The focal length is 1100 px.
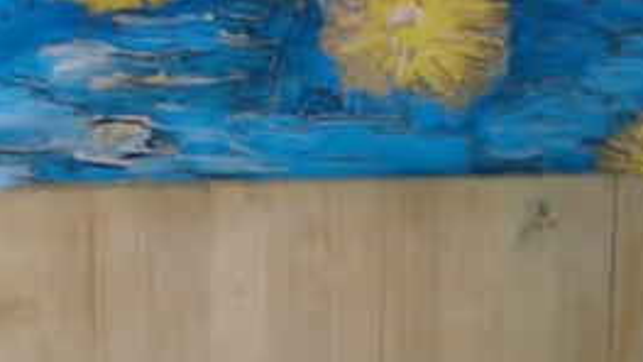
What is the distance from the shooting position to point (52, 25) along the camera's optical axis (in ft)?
1.253

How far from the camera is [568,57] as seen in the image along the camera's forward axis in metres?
0.405

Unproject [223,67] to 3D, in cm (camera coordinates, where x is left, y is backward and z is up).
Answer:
(3.4, -38.8, 4.0)

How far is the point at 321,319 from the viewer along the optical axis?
0.384m

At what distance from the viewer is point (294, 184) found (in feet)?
1.253

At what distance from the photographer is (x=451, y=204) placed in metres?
0.388

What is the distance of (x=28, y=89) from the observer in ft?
1.247

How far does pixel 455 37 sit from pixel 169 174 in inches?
4.41

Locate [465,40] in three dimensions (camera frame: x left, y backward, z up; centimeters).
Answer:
(-5.0, -40.1, 4.9)

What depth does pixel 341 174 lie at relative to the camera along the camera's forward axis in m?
0.397

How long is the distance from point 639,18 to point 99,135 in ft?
0.640

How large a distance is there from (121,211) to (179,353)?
0.175 ft

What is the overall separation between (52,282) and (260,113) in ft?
0.309

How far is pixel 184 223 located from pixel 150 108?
43mm

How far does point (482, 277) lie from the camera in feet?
1.278

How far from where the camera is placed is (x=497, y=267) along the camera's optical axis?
1.279ft

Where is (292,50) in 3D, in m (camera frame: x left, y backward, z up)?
(0.010, -0.391, 0.046)

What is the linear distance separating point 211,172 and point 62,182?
0.053 m
